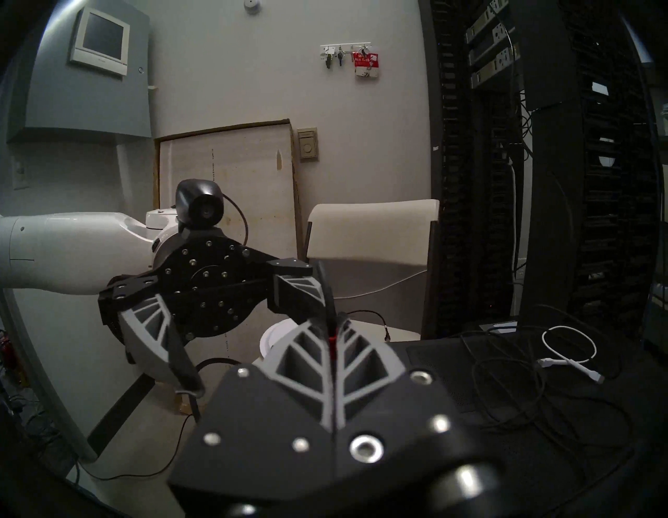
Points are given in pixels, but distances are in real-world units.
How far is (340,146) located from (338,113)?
13.6 cm

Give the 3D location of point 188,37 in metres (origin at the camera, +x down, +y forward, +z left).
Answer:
(-0.979, 0.946, 0.644)

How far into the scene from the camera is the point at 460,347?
383 mm

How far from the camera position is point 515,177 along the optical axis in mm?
959

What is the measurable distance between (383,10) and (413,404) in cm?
139.7

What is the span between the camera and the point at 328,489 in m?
0.04

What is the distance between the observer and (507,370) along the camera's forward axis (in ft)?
1.04

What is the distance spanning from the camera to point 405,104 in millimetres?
1023

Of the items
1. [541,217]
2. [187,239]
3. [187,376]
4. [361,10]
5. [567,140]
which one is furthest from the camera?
[361,10]

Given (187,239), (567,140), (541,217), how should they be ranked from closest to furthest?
(187,239)
(567,140)
(541,217)

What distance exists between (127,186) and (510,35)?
1.62 metres

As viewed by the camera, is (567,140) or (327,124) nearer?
(567,140)

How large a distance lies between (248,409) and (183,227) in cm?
18.7

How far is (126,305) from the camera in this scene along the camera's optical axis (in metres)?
0.12

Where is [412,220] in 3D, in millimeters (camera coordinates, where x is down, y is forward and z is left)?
(-106, 802, -262)

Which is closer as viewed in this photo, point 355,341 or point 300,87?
point 355,341

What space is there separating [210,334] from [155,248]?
0.11m

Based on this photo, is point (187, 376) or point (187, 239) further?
point (187, 239)

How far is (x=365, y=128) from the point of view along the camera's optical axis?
1.05 m

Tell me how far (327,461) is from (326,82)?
1.23m

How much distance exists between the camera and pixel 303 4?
91.4cm

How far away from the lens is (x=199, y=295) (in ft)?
0.57

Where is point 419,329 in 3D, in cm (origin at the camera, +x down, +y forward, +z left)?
(38.9, 126.9, -46.0)
